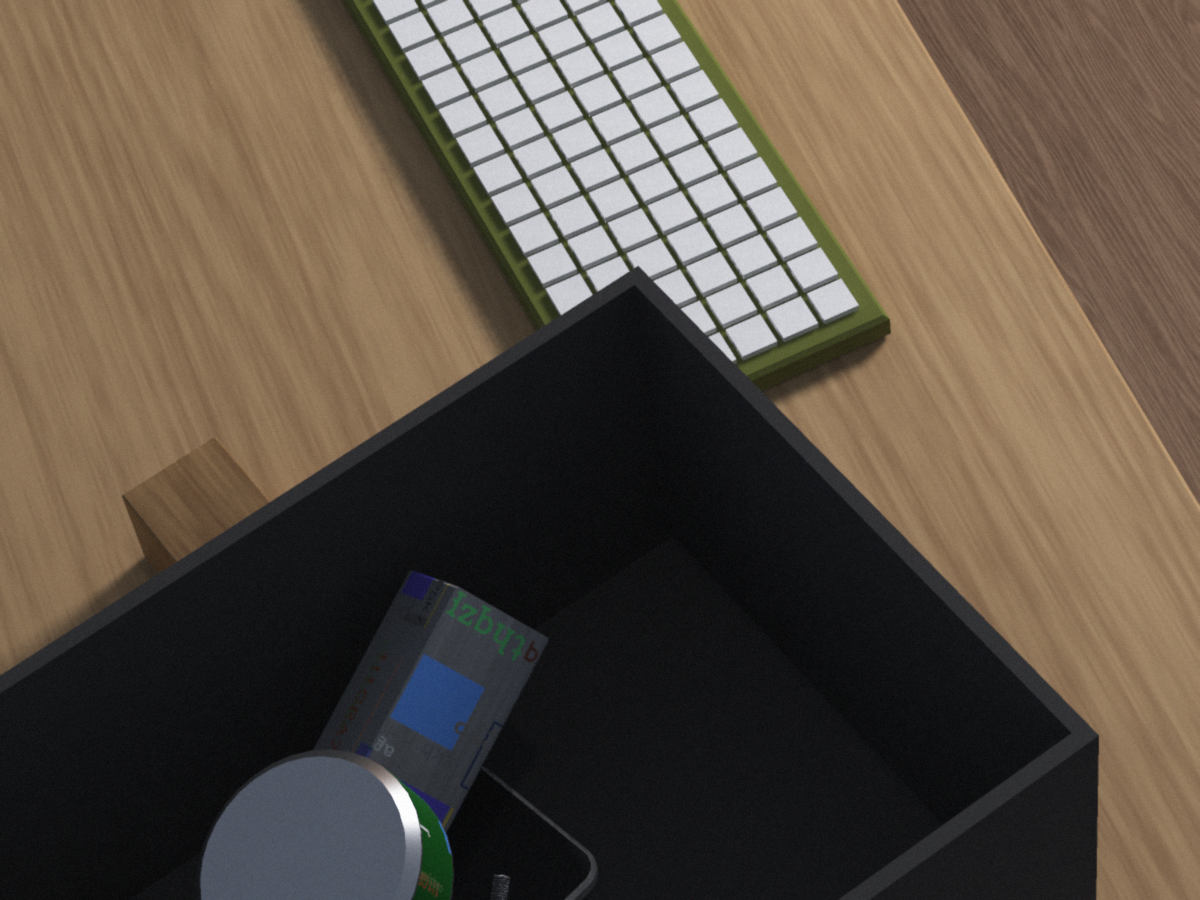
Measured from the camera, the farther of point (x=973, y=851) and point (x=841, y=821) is point (x=841, y=821).
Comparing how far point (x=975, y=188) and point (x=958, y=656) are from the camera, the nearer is point (x=958, y=656).
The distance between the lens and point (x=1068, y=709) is 121 centimeters.
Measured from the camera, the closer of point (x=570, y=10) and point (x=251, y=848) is point (x=251, y=848).
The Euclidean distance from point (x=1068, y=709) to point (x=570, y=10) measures 53 centimeters.
